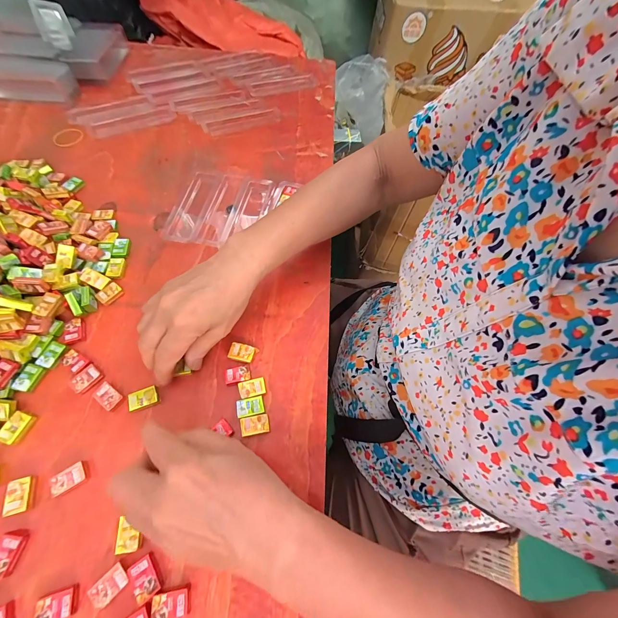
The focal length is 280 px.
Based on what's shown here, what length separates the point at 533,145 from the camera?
0.566 ft

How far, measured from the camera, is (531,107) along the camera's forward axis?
0.186m

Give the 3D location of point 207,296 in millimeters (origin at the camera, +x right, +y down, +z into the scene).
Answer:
(-88, -11, 247)

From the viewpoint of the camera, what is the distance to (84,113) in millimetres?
474

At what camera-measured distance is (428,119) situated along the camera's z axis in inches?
9.91

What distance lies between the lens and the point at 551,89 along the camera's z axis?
0.571ft

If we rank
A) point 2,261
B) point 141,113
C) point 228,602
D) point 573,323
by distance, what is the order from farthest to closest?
point 141,113 > point 2,261 > point 228,602 > point 573,323

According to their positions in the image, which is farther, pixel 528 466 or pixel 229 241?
pixel 229 241

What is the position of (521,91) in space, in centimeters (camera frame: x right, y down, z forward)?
(13.7, -14.1, 18.3)

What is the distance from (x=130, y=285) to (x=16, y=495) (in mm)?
209

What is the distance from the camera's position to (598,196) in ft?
0.411

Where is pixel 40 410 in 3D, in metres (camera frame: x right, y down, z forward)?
(-0.253, 0.095, 0.266)

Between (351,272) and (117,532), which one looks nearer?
(117,532)

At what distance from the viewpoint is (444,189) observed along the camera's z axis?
26.0 centimetres

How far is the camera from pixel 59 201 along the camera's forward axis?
369mm

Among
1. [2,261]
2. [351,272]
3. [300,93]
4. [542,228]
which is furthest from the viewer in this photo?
[351,272]

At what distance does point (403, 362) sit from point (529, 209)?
14.3cm

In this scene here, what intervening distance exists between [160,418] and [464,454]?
0.261 metres

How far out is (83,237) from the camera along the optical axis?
1.122ft

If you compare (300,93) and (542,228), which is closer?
(542,228)

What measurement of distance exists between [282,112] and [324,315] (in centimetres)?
40.3

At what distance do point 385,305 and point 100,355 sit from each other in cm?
34.2

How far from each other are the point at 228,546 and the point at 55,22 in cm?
83.3
